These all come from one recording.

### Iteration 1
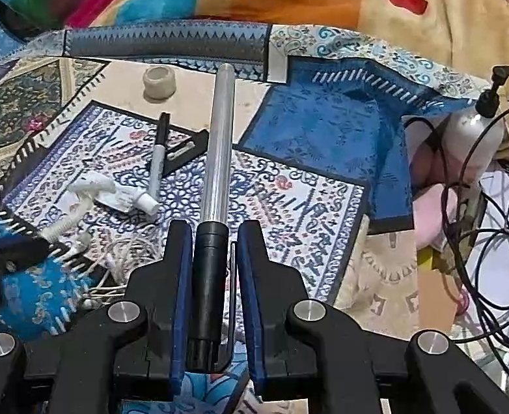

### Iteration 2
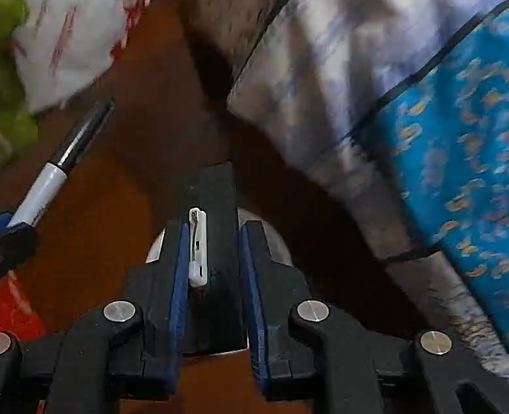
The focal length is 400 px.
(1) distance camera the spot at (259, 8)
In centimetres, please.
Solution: 29.2 cm
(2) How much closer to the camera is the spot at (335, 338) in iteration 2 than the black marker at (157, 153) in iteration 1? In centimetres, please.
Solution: 29.3 cm
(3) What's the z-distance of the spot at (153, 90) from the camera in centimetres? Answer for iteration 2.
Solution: 77.5 cm
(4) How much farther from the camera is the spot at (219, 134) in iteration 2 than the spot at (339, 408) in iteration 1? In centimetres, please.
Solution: 67.9 cm
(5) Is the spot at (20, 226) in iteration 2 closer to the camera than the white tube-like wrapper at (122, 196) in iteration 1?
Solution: Yes
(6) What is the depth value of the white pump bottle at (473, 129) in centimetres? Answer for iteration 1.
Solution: 37.8 cm
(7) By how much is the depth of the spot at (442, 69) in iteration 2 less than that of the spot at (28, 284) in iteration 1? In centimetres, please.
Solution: 4.6 cm
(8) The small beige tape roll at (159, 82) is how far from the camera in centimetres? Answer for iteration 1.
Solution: 41.1 cm
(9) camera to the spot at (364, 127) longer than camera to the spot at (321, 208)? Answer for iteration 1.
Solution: Yes
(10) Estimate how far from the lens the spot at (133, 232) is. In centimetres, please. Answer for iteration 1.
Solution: 33.2 cm
